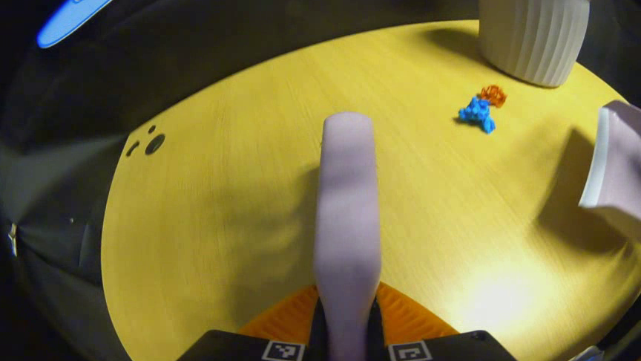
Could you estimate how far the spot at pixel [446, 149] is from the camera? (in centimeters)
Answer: 21.7
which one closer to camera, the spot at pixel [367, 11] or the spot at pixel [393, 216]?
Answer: spot at pixel [393, 216]
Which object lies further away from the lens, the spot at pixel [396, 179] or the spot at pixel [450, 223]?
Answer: spot at pixel [396, 179]
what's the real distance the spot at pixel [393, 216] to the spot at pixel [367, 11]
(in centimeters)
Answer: 44.5
